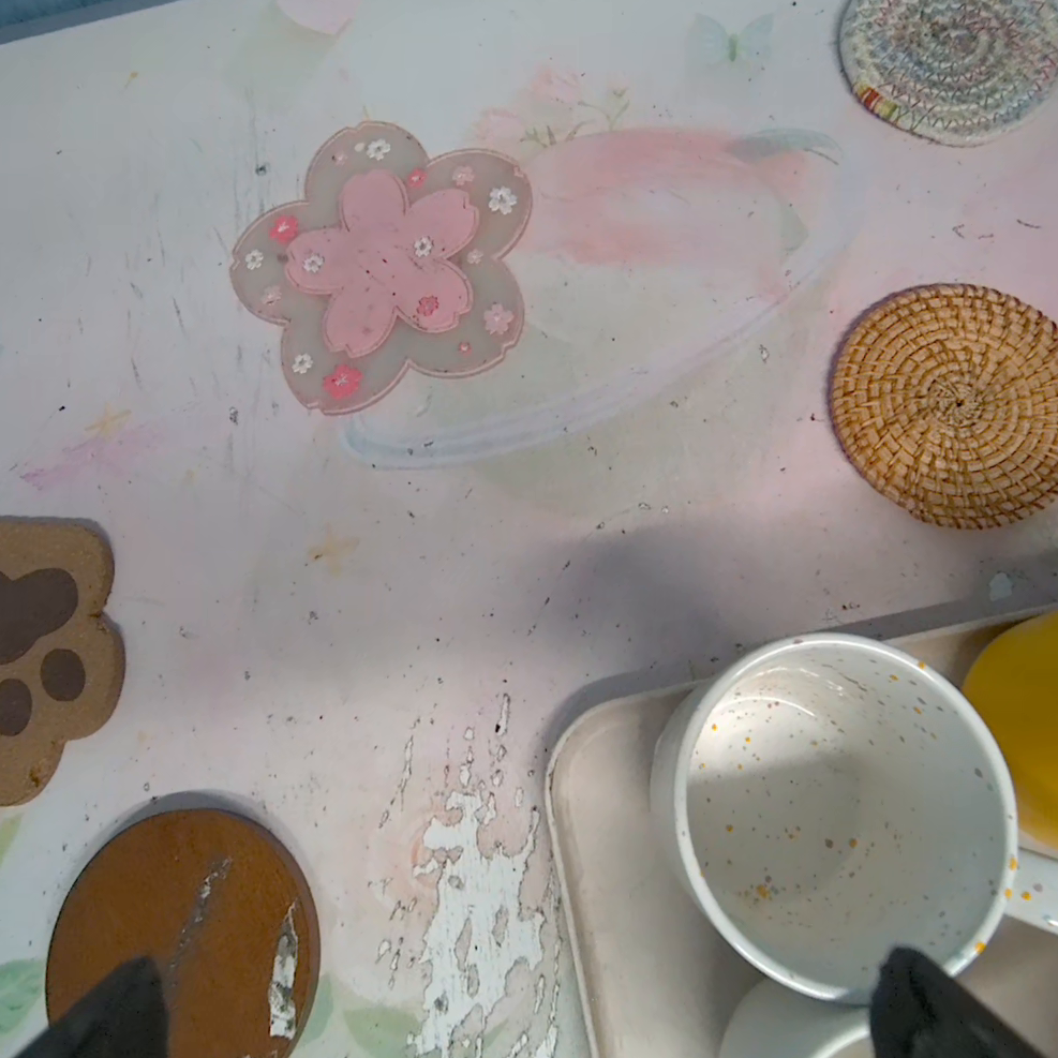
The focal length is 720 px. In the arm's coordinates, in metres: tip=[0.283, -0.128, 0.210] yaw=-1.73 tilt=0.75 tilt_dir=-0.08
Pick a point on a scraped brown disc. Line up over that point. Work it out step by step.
Scraped brown disc: at (182, 955)
Where the gripper would land: (556, 829)
Gap right in the picture ≈ -0.148 m
Gap up in the picture ≈ -0.045 m
Picture right, in the arm's axes = (cos(yaw), sin(yaw)) = (cos(-1.73), sin(-1.73)) = (-0.159, -0.987)
Picture up, in the arm's axes = (-sin(yaw), cos(yaw)) = (0.987, -0.159)
Move = gap right × picture right + gap up × picture up = -0.148 × (-0.159, -0.987) + (-0.045) × (0.987, -0.159) = (-0.021, 0.153) m
Target = tip + move = (0.283, -0.128) + (-0.021, 0.153) = (0.262, 0.025) m
Distance to move = √((-0.021)² + 0.153²) = 0.154 m
Lined up to begin with (within 0.02 m)? 0.154 ≥ 0.02, so no
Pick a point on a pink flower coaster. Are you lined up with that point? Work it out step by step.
Pink flower coaster: at (384, 265)
Where the gripper would land: (556, 829)
Gap right in the picture ≈ -0.082 m
Gap up in the picture ≈ 0.246 m
Picture right, in the arm's axes = (cos(yaw), sin(yaw)) = (cos(-1.73), sin(-1.73)) = (-0.159, -0.987)
Picture up, in the arm's axes = (-sin(yaw), cos(yaw)) = (0.987, -0.159)
Move = gap right × picture right + gap up × picture up = -0.082 × (-0.159, -0.987) + 0.246 × (0.987, -0.159) = (0.256, 0.042) m
Target = tip + move = (0.283, -0.128) + (0.256, 0.042) = (0.539, -0.086) m
Distance to move = √(0.256² + 0.042²) = 0.259 m
Lined up (within 0.02 m)? 0.259 ≥ 0.02, so no
